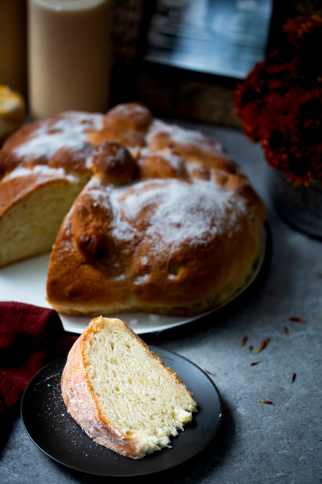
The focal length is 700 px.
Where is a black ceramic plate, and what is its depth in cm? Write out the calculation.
Position in the image: (99, 458)
Opposite edges: (25, 426), (219, 420)
Size in pixels = √((219 - 25)² + (426 - 420)²) = 194 px
True size ≈ 15.4 cm
Depth = focal length × true size / size in pixels = 700 × 15.4 / 194 = 55.6 cm
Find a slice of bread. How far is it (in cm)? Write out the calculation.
Position in the image: (123, 390)
Opposite edges: (79, 336), (169, 445)
Size in pixels = √((169 - 79)² + (445 - 336)²) = 141 px
True size ≈ 11.2 cm
Depth = focal length × true size / size in pixels = 700 × 11.2 / 141 = 55.6 cm
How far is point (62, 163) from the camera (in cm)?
77.5
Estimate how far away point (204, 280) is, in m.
0.691
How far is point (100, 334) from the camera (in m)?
0.569
